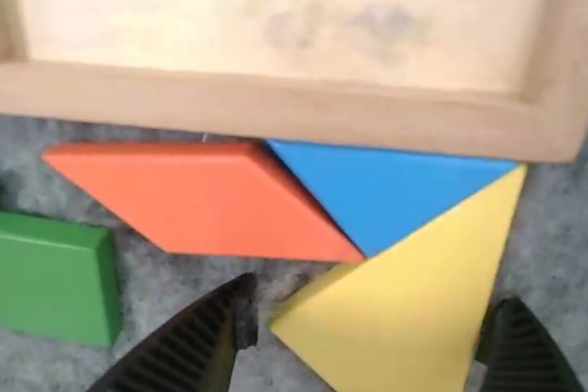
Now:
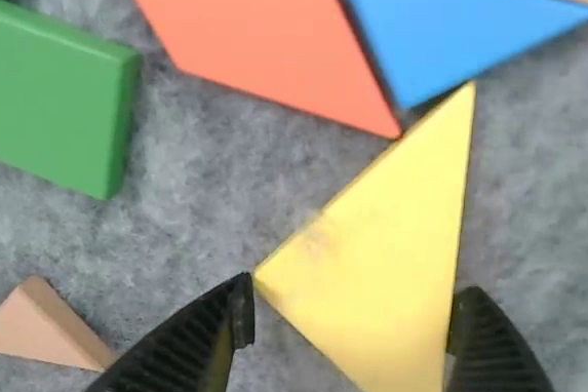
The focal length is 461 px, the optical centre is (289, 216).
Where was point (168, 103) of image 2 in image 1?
[143, 263]
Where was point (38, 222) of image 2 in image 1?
[61, 363]
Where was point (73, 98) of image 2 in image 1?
[62, 282]
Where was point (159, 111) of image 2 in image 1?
[137, 272]
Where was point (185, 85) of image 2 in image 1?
[153, 247]
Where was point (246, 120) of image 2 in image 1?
[212, 266]
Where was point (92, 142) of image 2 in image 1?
[86, 310]
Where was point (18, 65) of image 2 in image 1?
[12, 264]
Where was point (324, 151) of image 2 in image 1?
[285, 281]
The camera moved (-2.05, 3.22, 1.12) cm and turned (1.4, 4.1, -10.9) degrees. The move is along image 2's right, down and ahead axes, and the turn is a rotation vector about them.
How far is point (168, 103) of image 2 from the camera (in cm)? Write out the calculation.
In image 1: (143, 263)
Lens distortion: small
Without the rotation = (143, 263) rotated by (-1.4, -4.1, 10.9) degrees = (98, 243)
Shift in y = 243 - 103 = 140 px
Pixels from centre = 243 - 216 = 27 px
Depth = (focal length × move down - pixels from centre × move ahead) / shift = (461 × 3.22 - 27 × 1.12) / 140 = (1484.42 - 30.24) / 140 = 1454.18 / 140 = 10.4 cm
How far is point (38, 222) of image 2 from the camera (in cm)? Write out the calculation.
In image 1: (61, 363)
Lens distortion: small
Without the rotation = (61, 363) rotated by (-1.4, -4.1, 10.9) degrees = (-10, 330)
Shift in y = 330 - 222 = 108 px
Pixels from centre = 330 - 216 = 114 px
Depth = (focal length × move down - pixels from centre × move ahead) / shift = (461 × 3.22 - 114 × 1.12) / 108 = (1484.42 - 127.68) / 108 = 1356.74 / 108 = 12.6 cm
